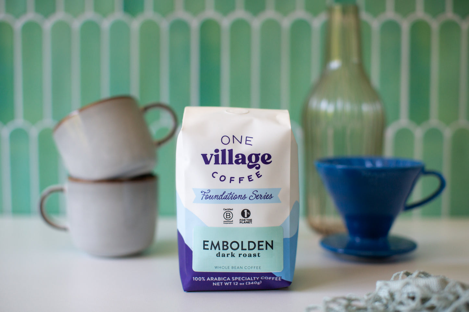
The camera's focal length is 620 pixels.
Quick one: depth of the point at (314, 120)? 31.6 in.
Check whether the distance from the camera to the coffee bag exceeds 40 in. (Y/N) N.
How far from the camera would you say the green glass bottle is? 31.2 in.
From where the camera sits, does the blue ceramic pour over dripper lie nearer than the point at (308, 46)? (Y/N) Y.
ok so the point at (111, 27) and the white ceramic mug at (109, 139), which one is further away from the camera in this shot The point at (111, 27).
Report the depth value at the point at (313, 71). 34.7 in.
